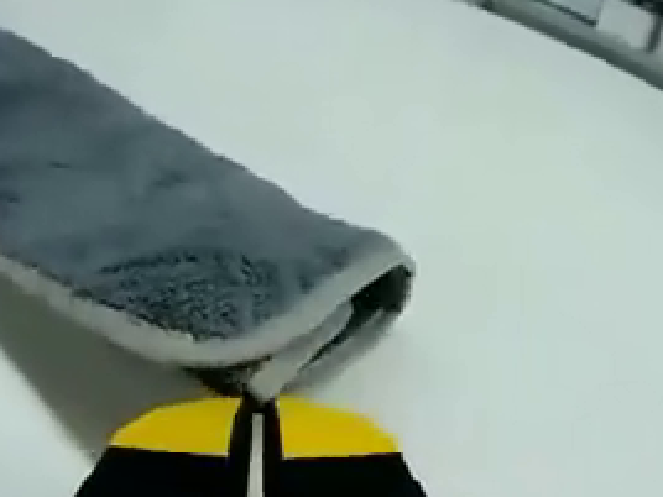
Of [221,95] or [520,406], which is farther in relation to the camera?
[221,95]

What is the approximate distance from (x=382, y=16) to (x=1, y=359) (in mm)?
633

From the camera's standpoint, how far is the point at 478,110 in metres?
0.432

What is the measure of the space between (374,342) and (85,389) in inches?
4.07

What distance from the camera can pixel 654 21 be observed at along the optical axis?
69.91 inches

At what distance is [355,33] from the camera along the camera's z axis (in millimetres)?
536

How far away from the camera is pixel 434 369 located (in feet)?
0.627

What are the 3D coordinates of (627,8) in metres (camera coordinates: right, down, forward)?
(1.284, -0.909, 1.773)

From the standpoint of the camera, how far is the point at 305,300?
145 millimetres

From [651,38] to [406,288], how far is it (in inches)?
90.71

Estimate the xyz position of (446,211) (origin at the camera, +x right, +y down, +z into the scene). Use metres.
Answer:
(0.063, -0.019, 0.284)

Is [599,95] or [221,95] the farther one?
[599,95]

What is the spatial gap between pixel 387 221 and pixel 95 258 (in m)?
0.151

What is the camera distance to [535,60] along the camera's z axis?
677mm

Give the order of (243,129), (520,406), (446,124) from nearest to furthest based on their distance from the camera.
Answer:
1. (520,406)
2. (243,129)
3. (446,124)

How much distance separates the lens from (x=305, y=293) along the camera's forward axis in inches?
5.87

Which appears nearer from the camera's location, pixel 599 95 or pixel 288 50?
pixel 288 50

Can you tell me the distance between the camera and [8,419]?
0.127 metres

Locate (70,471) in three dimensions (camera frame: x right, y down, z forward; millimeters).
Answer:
(-68, 65, 123)

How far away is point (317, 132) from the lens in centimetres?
31.8

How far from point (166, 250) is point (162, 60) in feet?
0.828

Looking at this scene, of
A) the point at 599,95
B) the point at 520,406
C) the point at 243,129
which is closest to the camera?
the point at 520,406
